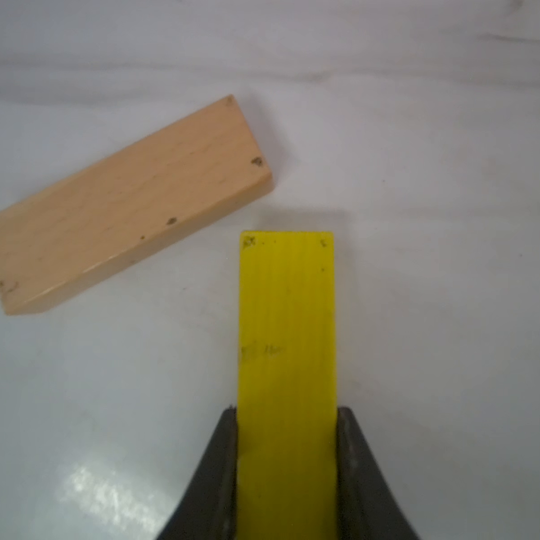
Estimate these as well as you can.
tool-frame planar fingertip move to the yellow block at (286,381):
Right 0.0 inches, up 0.9 inches.
